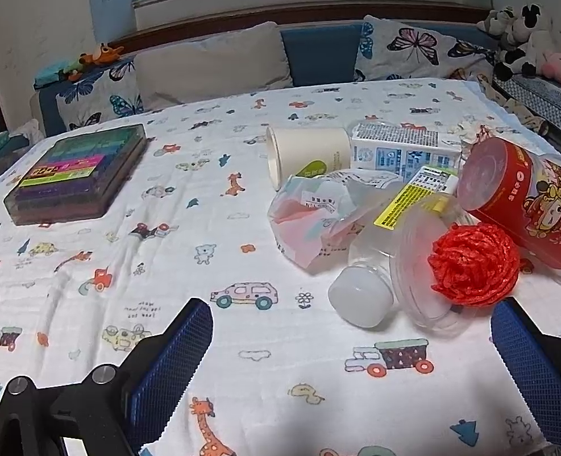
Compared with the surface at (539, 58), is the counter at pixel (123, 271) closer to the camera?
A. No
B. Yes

B.

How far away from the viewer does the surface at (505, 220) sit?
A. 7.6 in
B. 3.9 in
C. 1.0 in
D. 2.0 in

A.

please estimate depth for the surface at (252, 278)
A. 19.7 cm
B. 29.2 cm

B.

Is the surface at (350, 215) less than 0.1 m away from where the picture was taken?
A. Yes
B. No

B.

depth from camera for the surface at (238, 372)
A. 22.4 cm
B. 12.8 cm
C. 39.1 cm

A.

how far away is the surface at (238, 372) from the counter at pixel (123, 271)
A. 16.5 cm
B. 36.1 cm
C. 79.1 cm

A.

